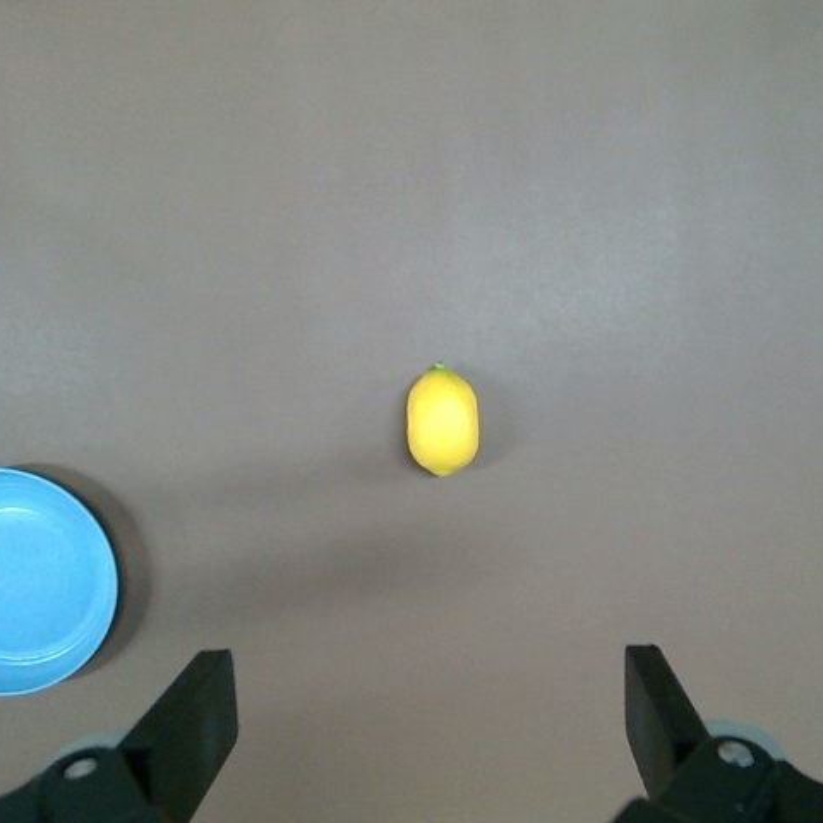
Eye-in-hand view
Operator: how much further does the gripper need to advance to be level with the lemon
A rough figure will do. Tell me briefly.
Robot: I'd say 37 cm.
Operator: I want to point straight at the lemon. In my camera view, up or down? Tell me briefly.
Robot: Looks like up.
